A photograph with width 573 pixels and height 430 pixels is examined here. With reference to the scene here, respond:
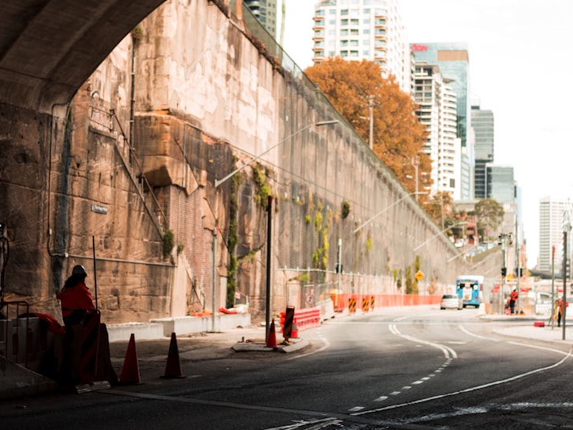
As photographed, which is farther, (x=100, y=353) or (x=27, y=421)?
(x=100, y=353)

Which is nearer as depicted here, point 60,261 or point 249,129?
point 60,261

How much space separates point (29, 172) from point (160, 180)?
9775 mm

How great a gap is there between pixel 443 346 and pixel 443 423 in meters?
16.9

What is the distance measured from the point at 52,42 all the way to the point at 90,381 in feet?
37.2

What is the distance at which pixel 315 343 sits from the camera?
2895 centimetres

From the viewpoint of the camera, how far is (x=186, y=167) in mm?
35423

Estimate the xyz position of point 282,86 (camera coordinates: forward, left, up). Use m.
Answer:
(50.68, 0.22, 7.06)

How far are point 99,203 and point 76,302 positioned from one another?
13876mm

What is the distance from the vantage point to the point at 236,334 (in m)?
33.6

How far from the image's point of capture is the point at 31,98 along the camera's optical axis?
24.6 meters

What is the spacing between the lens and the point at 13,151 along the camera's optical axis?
78.4 ft

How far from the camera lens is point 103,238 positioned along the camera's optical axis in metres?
28.4

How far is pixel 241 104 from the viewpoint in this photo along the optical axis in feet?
142

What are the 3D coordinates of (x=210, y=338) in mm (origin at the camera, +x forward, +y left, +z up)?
(30538, 2514, -4062)

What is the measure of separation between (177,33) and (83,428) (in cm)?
2687

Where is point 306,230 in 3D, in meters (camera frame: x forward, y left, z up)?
(56.55, -1.22, -0.97)

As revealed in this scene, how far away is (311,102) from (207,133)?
20388 mm

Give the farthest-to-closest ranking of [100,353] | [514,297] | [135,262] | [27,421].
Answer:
[514,297]
[135,262]
[100,353]
[27,421]

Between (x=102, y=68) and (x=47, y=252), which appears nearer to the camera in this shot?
(x=47, y=252)

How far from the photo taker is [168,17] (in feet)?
114

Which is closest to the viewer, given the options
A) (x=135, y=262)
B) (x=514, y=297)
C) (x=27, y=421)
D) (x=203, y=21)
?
(x=27, y=421)

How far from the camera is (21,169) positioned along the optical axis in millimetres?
24173
